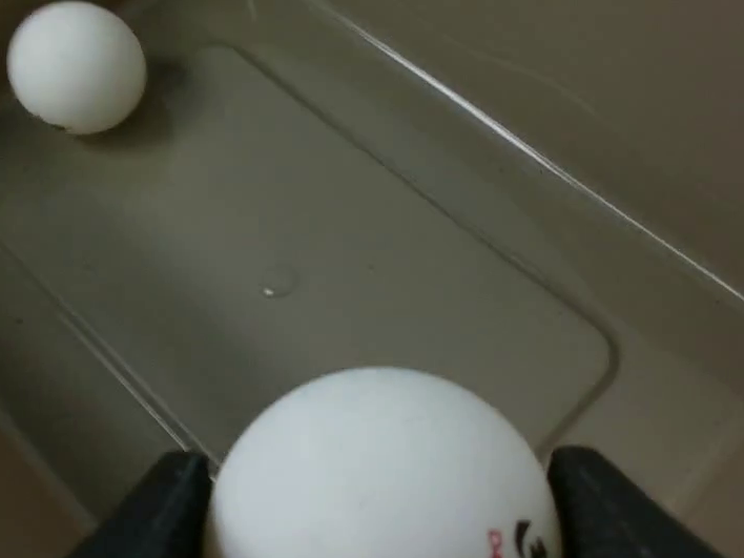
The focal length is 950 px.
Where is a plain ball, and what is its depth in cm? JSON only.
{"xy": [384, 528], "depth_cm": 9.2}
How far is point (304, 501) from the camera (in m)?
0.10
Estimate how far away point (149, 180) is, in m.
0.30
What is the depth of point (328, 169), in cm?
29.4
